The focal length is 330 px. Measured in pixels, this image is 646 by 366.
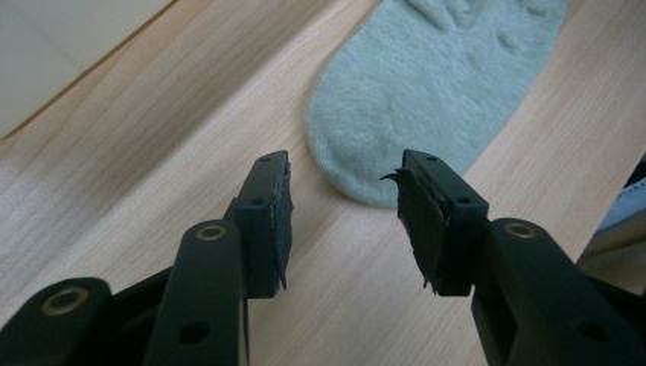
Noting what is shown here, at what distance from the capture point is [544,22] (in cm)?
17.1

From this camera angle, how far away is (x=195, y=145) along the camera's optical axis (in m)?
0.13

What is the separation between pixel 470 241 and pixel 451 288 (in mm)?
14

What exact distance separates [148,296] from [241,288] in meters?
0.02

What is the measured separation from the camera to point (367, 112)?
0.461 feet

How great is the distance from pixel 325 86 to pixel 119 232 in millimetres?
100

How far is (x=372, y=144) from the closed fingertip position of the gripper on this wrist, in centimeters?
3.5

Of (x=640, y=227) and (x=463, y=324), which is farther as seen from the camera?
(x=640, y=227)

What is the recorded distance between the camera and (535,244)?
0.224 ft

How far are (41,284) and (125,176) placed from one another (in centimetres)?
4.6

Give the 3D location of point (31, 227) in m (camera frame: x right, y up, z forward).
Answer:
(-0.102, -0.016, 0.115)

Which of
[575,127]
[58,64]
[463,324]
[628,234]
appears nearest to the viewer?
[58,64]

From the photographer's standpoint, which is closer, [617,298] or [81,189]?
[617,298]

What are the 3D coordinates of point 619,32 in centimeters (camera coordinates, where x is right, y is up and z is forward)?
(17.0, 8.6, 18.9)

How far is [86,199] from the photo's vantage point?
120mm

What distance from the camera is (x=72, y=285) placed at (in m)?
0.06

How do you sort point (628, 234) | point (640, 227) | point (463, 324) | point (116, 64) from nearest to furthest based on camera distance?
point (116, 64) < point (463, 324) < point (628, 234) < point (640, 227)

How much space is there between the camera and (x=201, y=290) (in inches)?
2.26

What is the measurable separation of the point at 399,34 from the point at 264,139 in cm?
8.0

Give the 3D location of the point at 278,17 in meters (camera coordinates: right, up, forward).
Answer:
(-0.020, 0.072, 0.144)

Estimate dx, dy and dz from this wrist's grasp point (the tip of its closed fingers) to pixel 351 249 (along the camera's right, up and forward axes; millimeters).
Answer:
(2, -21, 27)

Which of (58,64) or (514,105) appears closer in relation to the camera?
(58,64)

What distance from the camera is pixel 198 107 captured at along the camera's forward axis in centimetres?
13.2

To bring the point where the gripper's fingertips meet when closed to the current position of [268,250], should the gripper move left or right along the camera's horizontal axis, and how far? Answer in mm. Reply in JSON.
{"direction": "left", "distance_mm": 23}

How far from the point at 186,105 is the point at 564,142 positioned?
0.19m

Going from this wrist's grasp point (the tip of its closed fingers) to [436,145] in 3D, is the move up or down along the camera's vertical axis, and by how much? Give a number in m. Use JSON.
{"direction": "up", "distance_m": 0.024}

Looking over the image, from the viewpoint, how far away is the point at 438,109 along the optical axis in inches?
5.83
